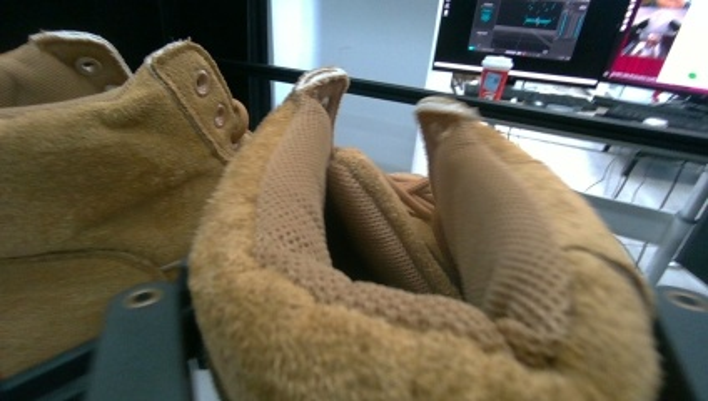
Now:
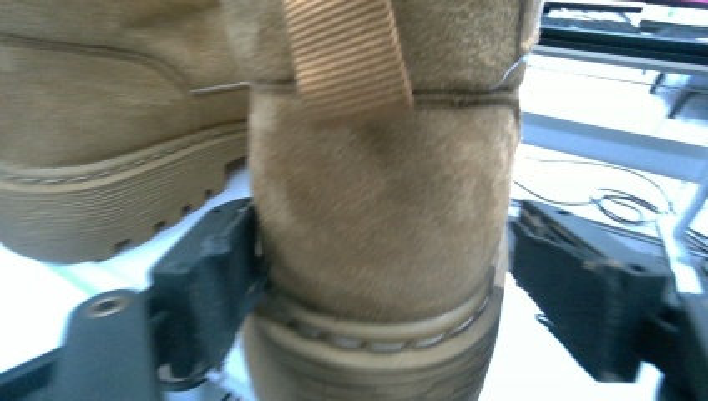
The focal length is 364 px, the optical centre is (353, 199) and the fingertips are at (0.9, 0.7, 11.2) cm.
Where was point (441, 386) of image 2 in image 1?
out of view
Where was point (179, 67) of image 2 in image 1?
[147, 251]
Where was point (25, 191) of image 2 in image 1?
out of view
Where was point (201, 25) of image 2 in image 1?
[178, 199]
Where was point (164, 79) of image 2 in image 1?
[126, 267]
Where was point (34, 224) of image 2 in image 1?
out of view
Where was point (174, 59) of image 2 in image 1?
[141, 244]
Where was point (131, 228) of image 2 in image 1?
out of view
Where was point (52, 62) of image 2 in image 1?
out of view
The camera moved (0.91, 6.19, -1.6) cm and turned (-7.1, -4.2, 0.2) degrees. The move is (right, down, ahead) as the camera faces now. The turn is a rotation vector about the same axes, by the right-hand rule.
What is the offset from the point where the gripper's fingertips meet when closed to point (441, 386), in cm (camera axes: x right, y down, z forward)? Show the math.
In image 1: out of view, so can't triangulate
Estimated depth ≈ 8.4 cm
Right of the camera = (x - centre x) * depth / focal length = (441 - 353) * 8.4 / 364 = 2.0 cm
Down from the camera = (y - centre y) * depth / focal length = (386 - 199) * 8.4 / 364 = 4.3 cm
From the fingertips = (right, down, depth) - fingertips = (2.0, 4.3, 8.4) - (0.9, 0.7, 11.2) = (1.1, 3.6, -2.8) cm
Would closing now pinch that exact spot? no
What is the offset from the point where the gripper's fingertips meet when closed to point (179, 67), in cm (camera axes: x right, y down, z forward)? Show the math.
In image 1: (147, 251)
Lens distortion: small
Without the rotation = (147, 251) rotated by (7.1, 4.2, -0.2) degrees = (183, 205)
Shift in y = 205 - 67 = 138 px
Pixels from centre = 205 - 199 = 6 px
Depth = (focal length * move down - pixels from centre * move ahead) / shift = (364 * 6.19 - 6 * (-1.6)) / 138 = (2253.16 - (-9.6)) / 138 = 2262.76 / 138 = 16.4 cm
Right of the camera = (x - centre x) * depth / focal length = (179 - 353) * 16.4 / 364 = -7.8 cm
Down from the camera = (y - centre y) * depth / focal length = (67 - 199) * 16.4 / 364 = -5.9 cm
From the fingertips = (right, down, depth) - fingertips = (-7.8, -5.9, 16.4) - (0.9, 0.7, 11.2) = (-8.7, -6.6, 5.2) cm
Would closing now pinch that exact spot? no
